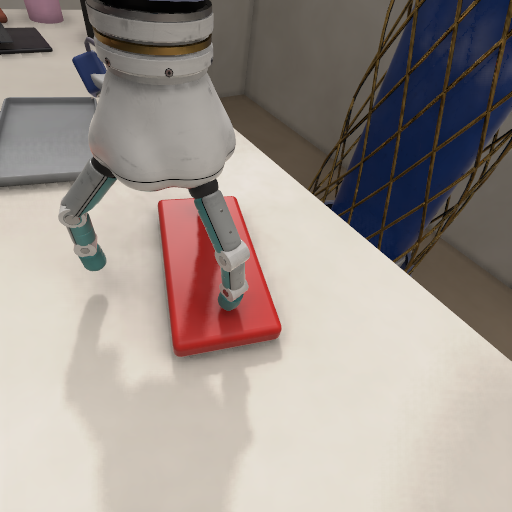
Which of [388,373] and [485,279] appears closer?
[388,373]

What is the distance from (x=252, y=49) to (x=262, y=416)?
2.487 meters

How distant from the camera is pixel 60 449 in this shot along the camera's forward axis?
8.03 inches

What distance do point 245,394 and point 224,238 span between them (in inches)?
4.84

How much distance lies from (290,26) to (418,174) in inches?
59.96

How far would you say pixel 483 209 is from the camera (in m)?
1.403

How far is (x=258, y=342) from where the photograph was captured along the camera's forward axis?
0.883 ft

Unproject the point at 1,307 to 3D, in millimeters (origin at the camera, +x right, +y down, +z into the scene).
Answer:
(-209, 42, 261)

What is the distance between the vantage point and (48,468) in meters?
0.197

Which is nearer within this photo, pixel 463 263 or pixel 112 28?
pixel 112 28

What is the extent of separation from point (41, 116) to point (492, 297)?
1.664 m

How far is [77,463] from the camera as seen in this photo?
0.200m

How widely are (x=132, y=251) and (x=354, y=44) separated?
177.0 cm

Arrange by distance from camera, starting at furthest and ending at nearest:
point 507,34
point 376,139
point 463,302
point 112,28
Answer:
point 463,302
point 376,139
point 507,34
point 112,28

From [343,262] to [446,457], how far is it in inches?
7.42

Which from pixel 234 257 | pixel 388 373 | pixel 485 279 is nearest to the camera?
pixel 234 257

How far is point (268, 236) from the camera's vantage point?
14.25 inches

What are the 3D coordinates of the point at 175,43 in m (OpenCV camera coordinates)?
(-0.037, -0.099, 0.148)

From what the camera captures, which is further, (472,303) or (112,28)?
(472,303)

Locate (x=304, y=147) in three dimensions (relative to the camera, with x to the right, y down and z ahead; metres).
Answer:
(0.308, -0.689, 2.023)

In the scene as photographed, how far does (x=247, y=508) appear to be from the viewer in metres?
0.198

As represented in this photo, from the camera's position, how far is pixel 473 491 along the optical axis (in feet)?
0.726

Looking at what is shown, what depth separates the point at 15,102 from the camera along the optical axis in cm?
46.3
